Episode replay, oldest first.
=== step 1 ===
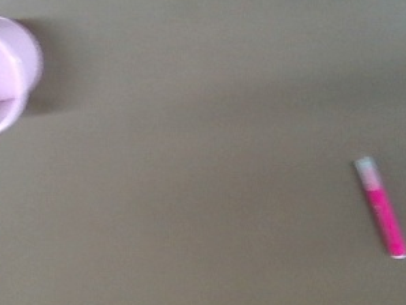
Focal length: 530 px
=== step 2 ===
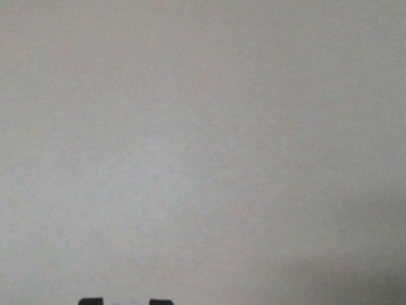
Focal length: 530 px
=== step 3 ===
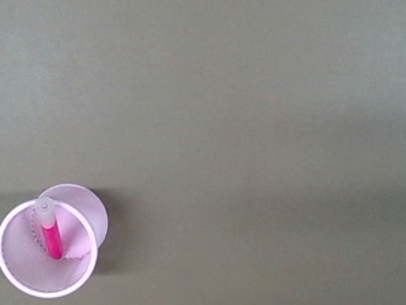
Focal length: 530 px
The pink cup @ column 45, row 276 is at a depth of 49.5 centimetres.
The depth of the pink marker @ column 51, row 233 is 47.8 centimetres.
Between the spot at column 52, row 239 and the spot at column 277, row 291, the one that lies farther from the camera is the spot at column 277, row 291.
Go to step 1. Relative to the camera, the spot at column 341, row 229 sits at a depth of 59.7 centimetres.
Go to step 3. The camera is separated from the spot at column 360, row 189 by 55.9 centimetres.
